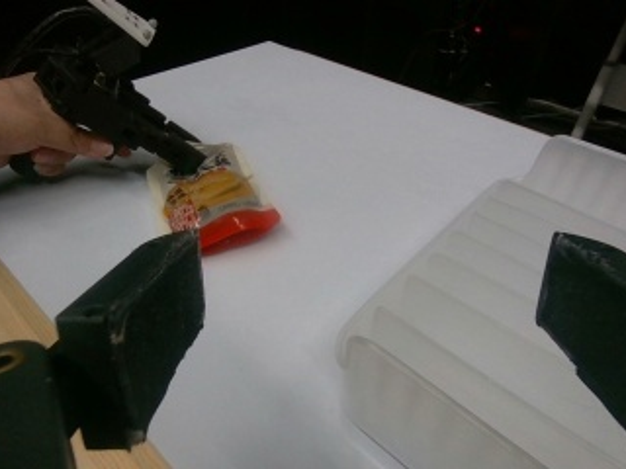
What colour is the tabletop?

The tabletop is white.

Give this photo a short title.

Handheld gripper reaching for a snack packet

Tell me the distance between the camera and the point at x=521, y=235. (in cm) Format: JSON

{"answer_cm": 25.5}

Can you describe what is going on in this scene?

A hand is holding a black gripper device whose tip rests on a small food packet on a white table. A translucent ribbed plastic container sits on the right, and dark gripper jaws show at the left and right edges. The background is mostly dark.

